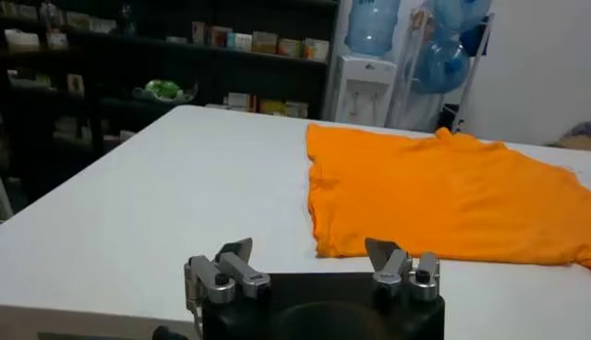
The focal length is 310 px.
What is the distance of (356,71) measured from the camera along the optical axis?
1.62 meters

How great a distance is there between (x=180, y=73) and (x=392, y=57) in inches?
54.25

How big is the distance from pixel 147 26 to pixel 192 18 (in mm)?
298

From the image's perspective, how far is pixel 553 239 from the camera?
38.5 cm

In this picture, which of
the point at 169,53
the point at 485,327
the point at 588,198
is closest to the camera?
the point at 485,327

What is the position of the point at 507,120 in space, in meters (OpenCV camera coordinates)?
(1.460, -0.375, 2.083)

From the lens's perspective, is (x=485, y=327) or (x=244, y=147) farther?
(x=244, y=147)

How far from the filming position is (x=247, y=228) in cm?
35.1

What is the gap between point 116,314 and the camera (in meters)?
0.23

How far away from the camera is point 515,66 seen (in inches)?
76.18

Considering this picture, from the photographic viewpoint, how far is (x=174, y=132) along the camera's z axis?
593 mm

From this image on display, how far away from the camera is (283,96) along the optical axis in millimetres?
2045

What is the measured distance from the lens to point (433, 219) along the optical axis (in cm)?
41.0

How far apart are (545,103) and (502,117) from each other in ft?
0.90

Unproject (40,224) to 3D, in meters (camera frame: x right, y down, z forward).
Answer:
(-0.268, 0.051, 0.317)

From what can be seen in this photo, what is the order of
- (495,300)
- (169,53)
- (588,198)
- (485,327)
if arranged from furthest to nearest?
1. (169,53)
2. (588,198)
3. (495,300)
4. (485,327)

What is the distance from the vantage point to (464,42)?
1650 mm

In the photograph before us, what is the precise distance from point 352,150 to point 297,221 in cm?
28.2

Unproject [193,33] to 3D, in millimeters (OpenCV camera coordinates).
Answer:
(-633, -873, 1876)

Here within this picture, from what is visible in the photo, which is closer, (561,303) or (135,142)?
(561,303)

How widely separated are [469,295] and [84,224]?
402mm

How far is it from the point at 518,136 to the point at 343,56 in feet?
4.66

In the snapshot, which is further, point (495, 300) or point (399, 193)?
point (399, 193)
